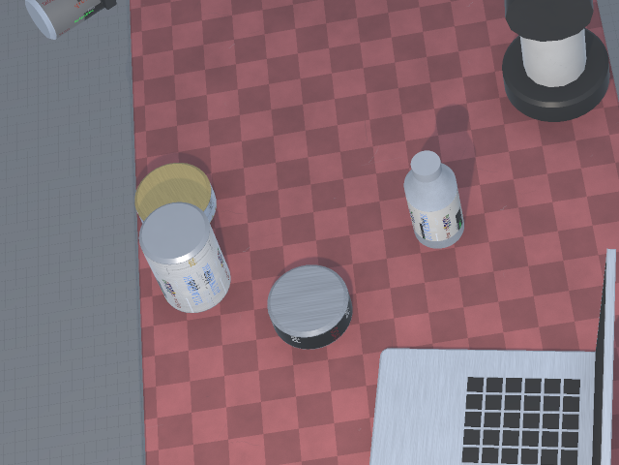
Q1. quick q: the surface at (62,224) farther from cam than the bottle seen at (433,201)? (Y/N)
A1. Y

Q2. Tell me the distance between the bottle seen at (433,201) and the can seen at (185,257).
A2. about 0.8 ft

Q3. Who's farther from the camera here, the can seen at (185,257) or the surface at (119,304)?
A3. the surface at (119,304)

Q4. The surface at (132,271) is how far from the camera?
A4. about 8.8 ft

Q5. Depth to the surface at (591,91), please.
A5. about 6.3 ft

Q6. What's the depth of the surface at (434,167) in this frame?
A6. about 5.9 ft

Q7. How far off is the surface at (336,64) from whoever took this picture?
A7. about 6.7 ft

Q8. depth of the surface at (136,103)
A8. about 6.8 ft

